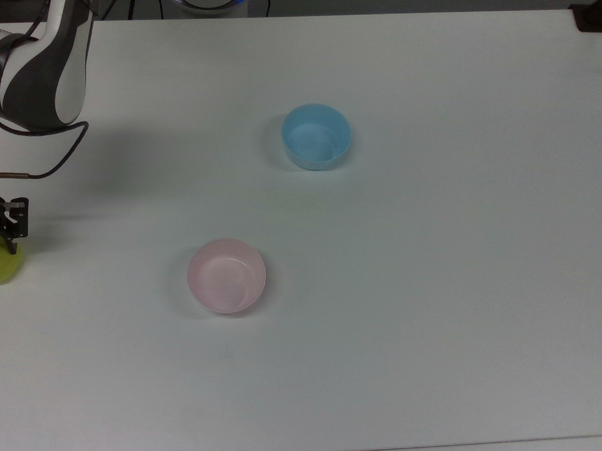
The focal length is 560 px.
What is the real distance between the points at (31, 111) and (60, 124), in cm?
4.0
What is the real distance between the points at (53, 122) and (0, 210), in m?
0.188
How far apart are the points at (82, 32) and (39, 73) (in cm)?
7.4
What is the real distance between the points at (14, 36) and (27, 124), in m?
0.101
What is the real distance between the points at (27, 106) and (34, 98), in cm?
1.3
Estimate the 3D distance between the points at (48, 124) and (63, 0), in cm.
13.6
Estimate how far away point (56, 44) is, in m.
0.617
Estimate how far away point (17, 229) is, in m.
0.787
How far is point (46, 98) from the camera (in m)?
0.612
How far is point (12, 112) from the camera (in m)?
0.624
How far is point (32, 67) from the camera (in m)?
0.605
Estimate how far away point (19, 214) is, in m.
0.760
